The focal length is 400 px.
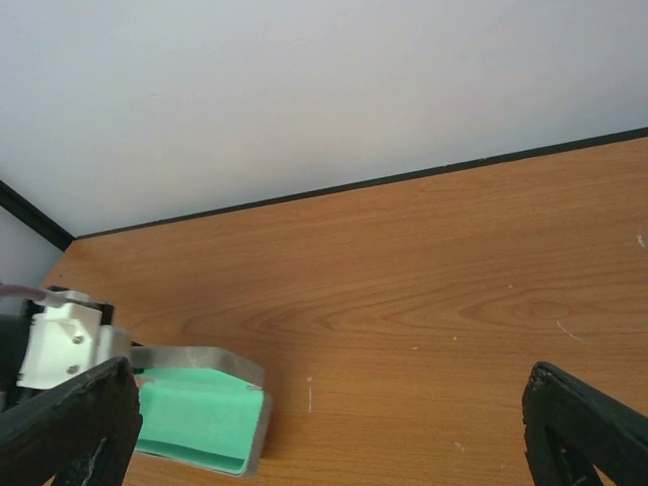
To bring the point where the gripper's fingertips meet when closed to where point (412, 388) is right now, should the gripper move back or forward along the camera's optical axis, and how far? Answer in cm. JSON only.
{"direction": "forward", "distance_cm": 22.9}

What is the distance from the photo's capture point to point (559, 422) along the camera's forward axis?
8.0 cm

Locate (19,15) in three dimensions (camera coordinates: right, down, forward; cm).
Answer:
(-36.3, -26.9, 46.9)

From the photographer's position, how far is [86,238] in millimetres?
794

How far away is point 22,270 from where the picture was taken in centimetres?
77.1

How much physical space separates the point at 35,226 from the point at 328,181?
630mm

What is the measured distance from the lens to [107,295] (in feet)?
1.999

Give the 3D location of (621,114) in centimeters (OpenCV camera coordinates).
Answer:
(31.5, -13.4, 41.5)

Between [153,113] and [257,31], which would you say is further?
[153,113]

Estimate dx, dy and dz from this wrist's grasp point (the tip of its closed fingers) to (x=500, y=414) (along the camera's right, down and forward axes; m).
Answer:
(0.128, 0.094, 0.191)

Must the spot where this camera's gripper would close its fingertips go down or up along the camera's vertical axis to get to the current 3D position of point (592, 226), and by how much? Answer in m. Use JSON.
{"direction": "up", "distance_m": 0.046}

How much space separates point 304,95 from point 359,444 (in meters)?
0.377

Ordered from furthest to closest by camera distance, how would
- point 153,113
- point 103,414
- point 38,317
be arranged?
1. point 153,113
2. point 38,317
3. point 103,414

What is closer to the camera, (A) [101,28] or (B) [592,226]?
(B) [592,226]

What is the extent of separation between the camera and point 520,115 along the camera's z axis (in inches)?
17.32

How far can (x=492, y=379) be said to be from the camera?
0.998ft

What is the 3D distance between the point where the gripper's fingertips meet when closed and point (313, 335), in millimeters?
312

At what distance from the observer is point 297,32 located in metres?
0.419

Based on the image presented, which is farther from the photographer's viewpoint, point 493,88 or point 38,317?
point 493,88

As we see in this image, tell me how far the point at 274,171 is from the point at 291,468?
38.6 cm

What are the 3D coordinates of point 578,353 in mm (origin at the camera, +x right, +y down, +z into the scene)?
(189, 83, 290)

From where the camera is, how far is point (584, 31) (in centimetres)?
36.6

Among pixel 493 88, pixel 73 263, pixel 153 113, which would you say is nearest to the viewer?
pixel 493 88

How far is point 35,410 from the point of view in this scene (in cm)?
6.7

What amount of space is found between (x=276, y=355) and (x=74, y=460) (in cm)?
32.9

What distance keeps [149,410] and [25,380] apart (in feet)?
0.445

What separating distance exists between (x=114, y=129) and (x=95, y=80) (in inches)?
2.99
